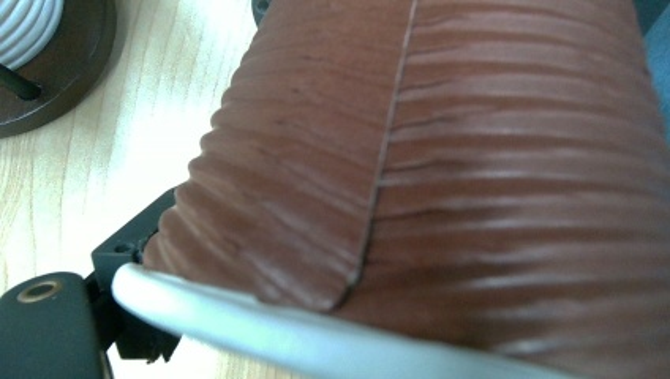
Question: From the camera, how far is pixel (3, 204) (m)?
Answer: approx. 0.139 meters

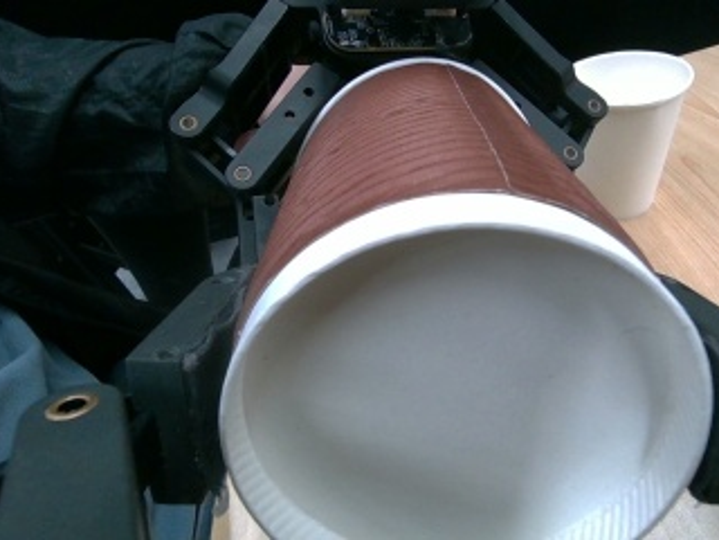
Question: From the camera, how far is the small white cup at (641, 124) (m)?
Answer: approx. 0.271 meters

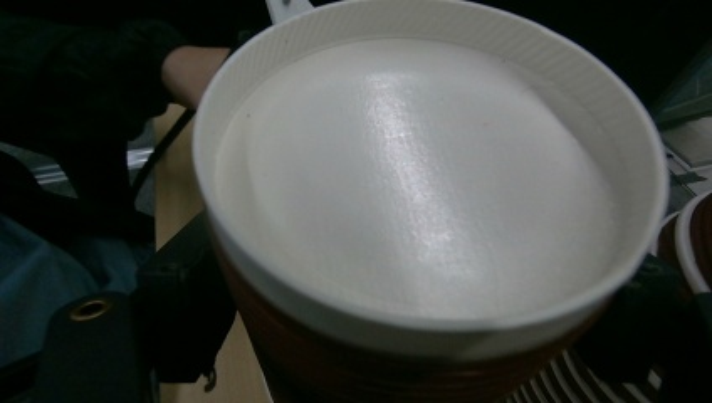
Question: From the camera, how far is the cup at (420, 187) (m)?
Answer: approx. 0.075 meters

